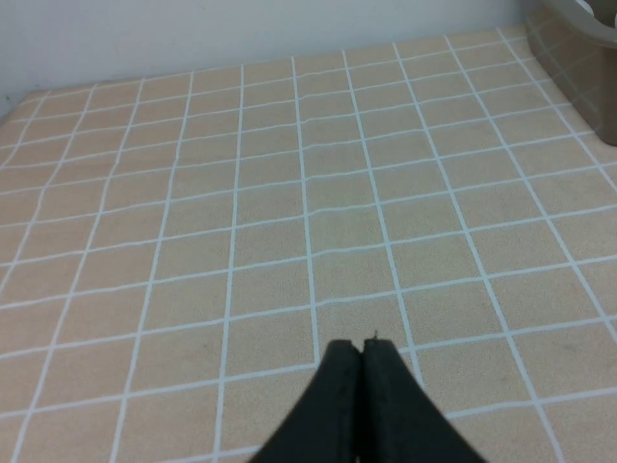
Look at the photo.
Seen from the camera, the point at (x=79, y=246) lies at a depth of 0.387 m.
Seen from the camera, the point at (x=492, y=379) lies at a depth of 0.262 m.
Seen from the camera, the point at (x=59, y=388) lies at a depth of 0.302 m.
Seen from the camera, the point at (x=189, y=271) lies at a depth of 0.353 m.
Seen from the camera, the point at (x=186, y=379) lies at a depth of 0.293 m.
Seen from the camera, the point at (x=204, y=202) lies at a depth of 0.402 m.
